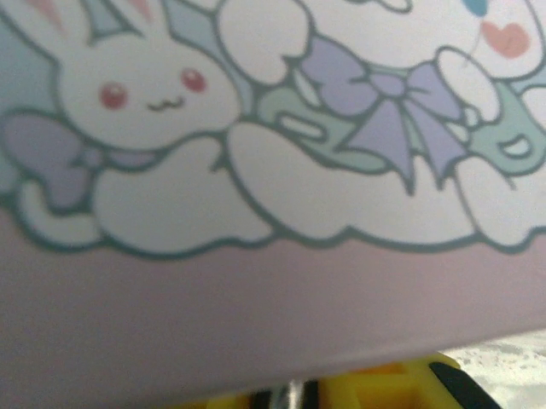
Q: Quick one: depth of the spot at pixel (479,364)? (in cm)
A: 12.0 centimeters.
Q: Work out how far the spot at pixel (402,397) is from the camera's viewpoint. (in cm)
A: 5.8 centimeters.
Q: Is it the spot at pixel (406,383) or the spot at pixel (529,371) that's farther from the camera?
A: The spot at pixel (529,371).
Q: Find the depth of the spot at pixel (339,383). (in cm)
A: 5.7 centimeters.
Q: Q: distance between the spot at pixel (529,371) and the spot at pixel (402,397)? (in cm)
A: 10.5 centimeters.
